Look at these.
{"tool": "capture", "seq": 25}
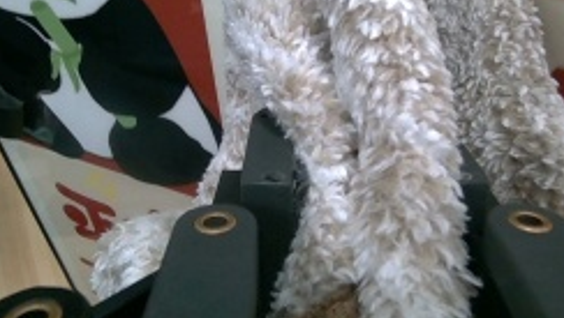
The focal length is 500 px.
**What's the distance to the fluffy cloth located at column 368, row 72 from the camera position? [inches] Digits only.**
3.0

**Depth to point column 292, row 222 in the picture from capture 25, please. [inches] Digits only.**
3.2

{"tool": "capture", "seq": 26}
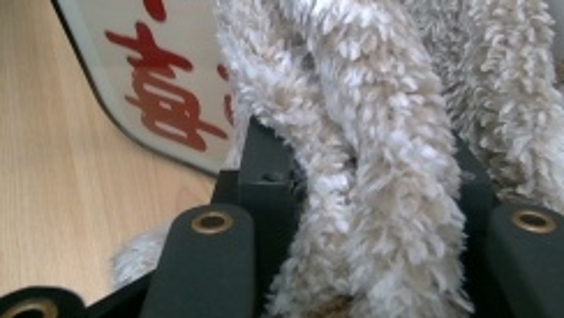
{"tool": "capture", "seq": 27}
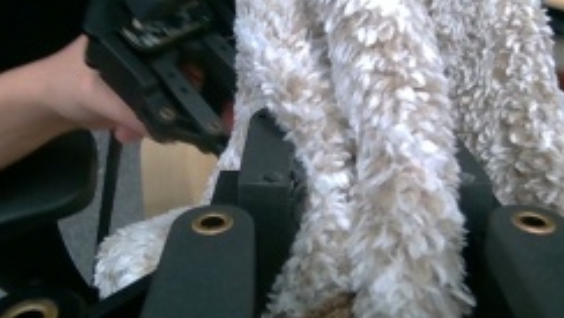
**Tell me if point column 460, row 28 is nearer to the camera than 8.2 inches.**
yep

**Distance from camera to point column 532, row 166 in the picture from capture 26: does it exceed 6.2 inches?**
nope

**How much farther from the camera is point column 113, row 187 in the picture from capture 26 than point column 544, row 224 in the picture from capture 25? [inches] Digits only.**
6.5

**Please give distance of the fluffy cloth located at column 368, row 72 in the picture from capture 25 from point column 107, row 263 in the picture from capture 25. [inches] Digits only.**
2.3

